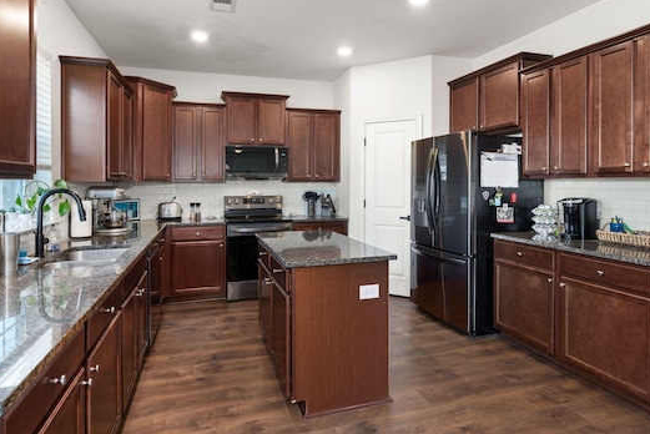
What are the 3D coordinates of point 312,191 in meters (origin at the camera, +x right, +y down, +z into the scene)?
(-0.18, -0.37, 5.36)

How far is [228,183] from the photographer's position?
5069 mm

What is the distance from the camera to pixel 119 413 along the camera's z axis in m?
1.97

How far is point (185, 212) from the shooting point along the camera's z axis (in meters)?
4.92

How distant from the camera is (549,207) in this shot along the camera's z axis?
10.5ft

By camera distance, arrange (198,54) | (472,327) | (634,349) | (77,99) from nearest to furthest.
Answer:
(634,349)
(77,99)
(472,327)
(198,54)

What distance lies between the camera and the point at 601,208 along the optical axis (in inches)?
123

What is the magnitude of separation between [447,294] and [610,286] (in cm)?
139

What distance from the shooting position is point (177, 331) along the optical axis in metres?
3.53

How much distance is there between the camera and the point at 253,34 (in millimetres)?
3648

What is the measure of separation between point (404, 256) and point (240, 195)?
228cm

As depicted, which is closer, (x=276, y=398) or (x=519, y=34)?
(x=276, y=398)

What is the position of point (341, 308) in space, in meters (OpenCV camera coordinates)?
(0.09, 0.54, 2.27)

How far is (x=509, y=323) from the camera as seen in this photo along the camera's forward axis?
3272 mm

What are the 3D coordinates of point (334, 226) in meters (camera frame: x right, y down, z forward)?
(0.12, 0.11, 4.84)

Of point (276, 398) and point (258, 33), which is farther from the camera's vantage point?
point (258, 33)

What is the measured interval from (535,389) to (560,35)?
9.75 ft

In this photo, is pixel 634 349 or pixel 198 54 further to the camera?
pixel 198 54

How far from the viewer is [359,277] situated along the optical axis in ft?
7.54

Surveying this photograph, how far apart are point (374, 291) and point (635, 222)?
2121mm

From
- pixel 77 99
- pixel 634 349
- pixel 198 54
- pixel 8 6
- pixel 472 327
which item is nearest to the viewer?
pixel 8 6

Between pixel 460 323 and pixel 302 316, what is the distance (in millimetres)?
1917

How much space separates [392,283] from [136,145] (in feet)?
10.8
